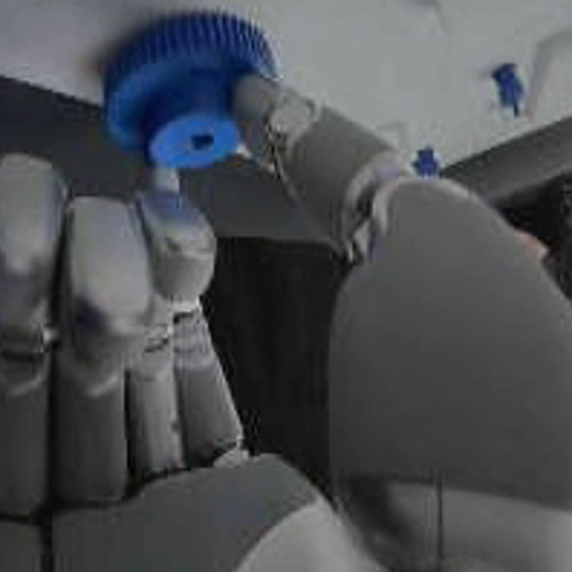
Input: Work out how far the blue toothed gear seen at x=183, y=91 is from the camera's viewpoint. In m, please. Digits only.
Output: 0.109
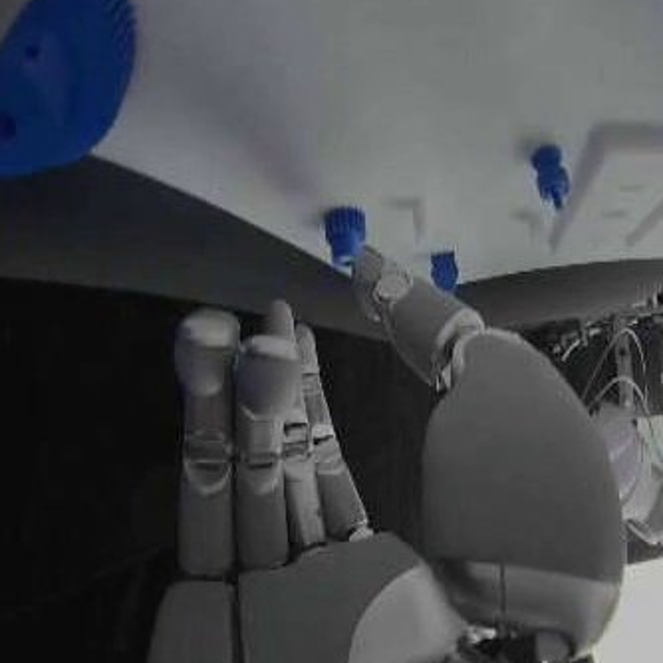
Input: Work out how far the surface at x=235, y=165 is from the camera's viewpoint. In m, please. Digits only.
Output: 0.099
